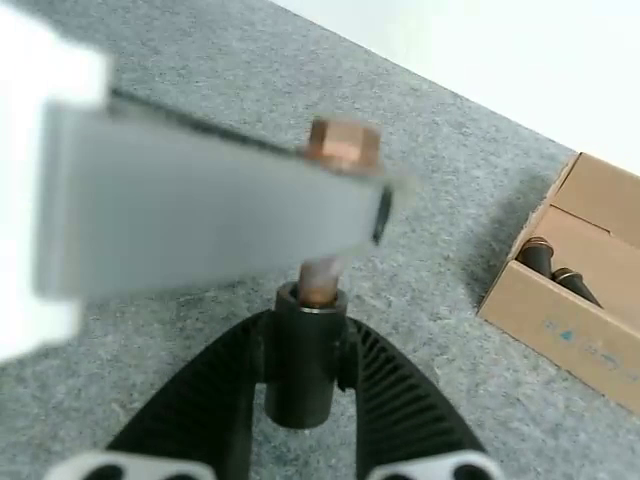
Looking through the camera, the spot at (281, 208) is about 8.2 centimetres away.
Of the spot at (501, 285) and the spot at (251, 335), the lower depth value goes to the spot at (251, 335).
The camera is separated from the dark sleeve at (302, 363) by 11.4 centimetres.
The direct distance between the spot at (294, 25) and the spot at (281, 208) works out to 55.1 centimetres.
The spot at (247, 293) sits 26.8 centimetres from the camera.
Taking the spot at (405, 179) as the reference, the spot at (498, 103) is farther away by 9.8 centimetres.
